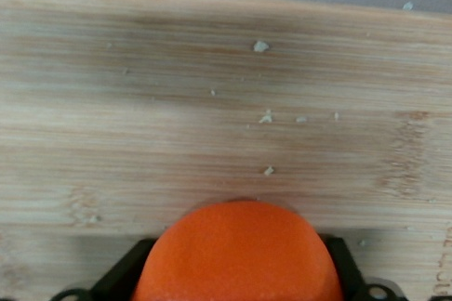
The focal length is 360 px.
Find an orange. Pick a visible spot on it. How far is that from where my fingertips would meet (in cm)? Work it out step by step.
Where the fingertips would meet: pixel (240, 250), depth ~ 16.4 cm
Orange: pixel (243, 266), depth ~ 10.7 cm
Forward = object depth - fingertip depth = 10.7 - 16.4 = -5.7 cm
Right of the fingertips ~ 0.4 cm
Down from the fingertips ~ -1.7 cm
Total distance = sqrt(forward**2 + right**2 + down**2) = sqrt((-5.7)**2 + 0.4**2 + (-1.7)**2) = 6.0 cm
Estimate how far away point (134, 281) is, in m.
0.128
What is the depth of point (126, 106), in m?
0.125
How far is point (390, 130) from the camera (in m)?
0.132
